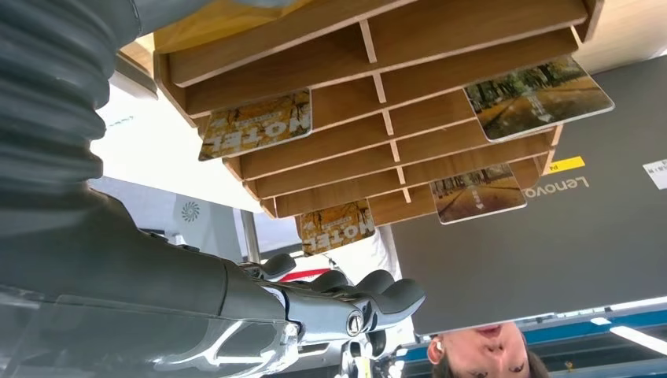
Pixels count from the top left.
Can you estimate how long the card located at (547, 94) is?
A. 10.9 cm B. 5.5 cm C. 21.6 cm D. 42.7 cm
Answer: B.
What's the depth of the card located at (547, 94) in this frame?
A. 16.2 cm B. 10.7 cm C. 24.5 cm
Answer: A.
